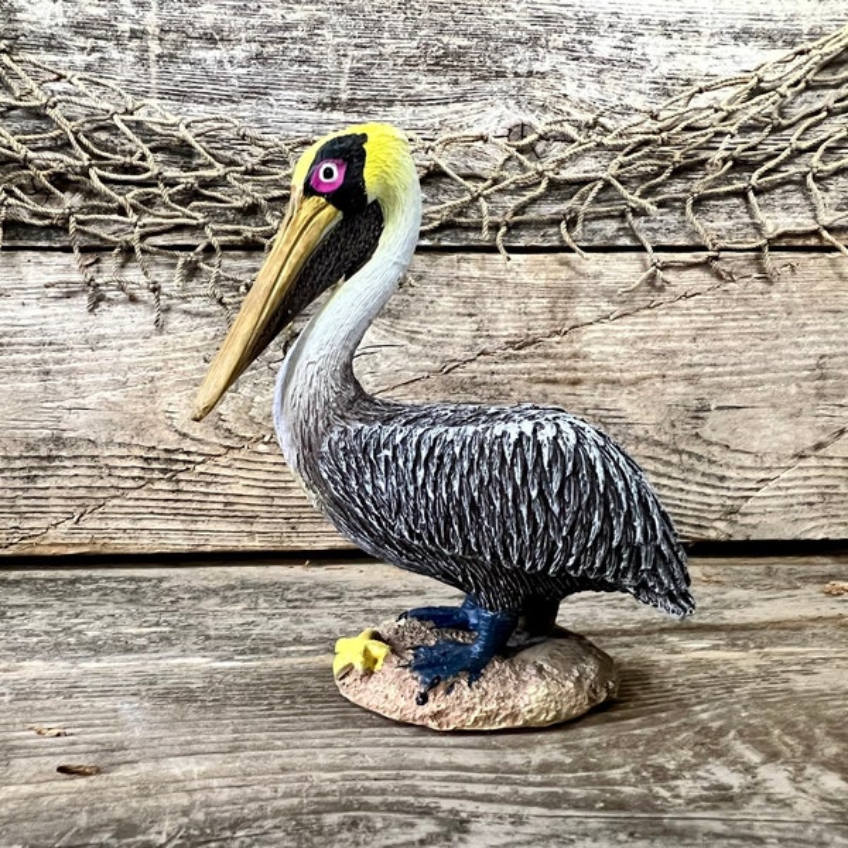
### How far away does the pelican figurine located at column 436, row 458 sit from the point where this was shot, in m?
0.385 metres

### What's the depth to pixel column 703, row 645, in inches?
17.8 inches

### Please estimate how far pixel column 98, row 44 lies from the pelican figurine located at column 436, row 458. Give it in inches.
10.2 inches

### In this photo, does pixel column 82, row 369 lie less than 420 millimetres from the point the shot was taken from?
no

